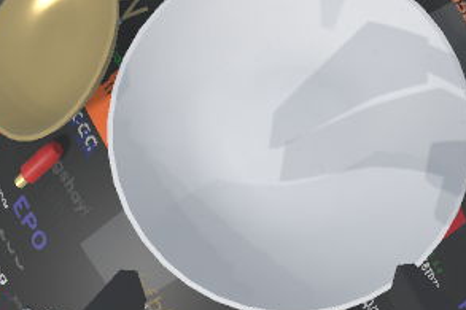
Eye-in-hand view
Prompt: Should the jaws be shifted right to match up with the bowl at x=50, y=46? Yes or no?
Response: No

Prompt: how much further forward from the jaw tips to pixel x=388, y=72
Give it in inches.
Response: Looks like 3.3 inches.

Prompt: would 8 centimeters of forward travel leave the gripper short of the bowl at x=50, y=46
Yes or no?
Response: Yes

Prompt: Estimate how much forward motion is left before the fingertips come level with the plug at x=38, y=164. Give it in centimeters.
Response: Roughly 8.0 centimeters.

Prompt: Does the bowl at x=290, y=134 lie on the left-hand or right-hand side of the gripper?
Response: From what I can see, right.

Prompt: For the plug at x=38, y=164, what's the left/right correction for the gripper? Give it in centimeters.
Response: 14.4 centimeters to the left, more or less.

